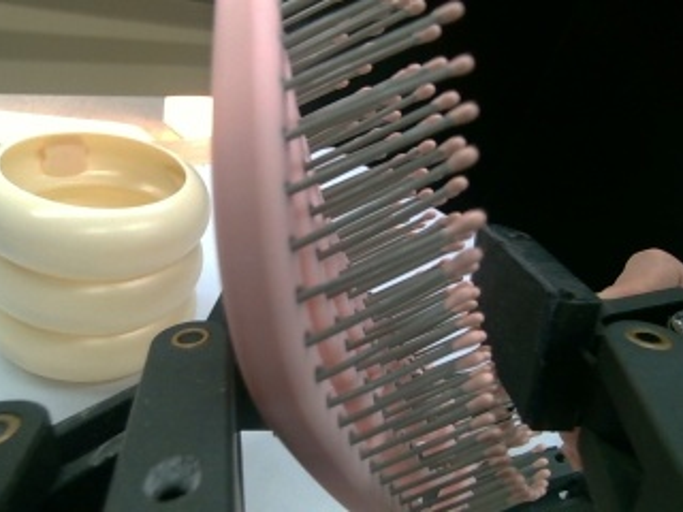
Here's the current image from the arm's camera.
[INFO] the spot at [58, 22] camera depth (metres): 1.275
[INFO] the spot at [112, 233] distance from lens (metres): 0.189
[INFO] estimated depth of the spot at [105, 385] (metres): 0.235
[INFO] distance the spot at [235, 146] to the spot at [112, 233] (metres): 0.152
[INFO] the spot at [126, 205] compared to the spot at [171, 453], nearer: spot at [171, 453]
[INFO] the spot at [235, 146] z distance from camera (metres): 0.060
